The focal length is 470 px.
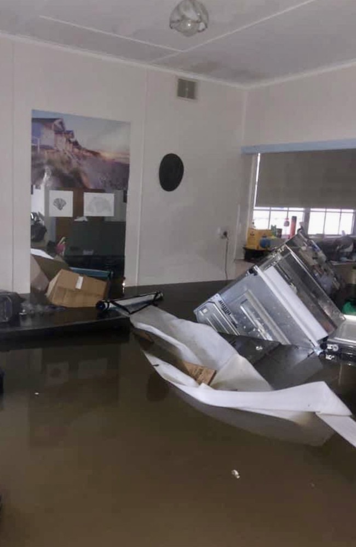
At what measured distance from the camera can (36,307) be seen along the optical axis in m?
2.41

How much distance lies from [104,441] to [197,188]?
8.66 feet

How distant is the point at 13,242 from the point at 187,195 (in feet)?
4.35

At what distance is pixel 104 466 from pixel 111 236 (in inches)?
90.3

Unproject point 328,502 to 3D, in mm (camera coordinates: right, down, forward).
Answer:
(346, 528, 1094)

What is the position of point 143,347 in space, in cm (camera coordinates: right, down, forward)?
(-15, 32, 205)

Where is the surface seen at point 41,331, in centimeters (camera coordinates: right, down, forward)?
(-60, 25, 207)

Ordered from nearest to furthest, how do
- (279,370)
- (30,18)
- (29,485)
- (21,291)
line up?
(29,485) < (279,370) < (30,18) < (21,291)

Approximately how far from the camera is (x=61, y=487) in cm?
108

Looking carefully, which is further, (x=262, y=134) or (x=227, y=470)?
(x=262, y=134)

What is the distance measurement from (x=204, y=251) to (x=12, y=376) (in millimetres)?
2321

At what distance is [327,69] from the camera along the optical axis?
3.08 metres

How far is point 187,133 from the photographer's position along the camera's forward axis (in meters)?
3.52

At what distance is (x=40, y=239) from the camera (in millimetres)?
3070

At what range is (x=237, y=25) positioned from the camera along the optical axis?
2.38 meters

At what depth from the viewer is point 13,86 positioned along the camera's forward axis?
9.29ft

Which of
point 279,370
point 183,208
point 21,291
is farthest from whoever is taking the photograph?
point 183,208

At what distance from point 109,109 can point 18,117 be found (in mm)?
606

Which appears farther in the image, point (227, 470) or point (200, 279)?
point (200, 279)

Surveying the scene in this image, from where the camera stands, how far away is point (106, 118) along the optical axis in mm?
3174

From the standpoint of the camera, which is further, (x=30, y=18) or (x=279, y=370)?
(x=30, y=18)

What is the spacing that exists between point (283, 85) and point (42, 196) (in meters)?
1.89

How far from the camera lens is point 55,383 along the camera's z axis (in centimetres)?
164
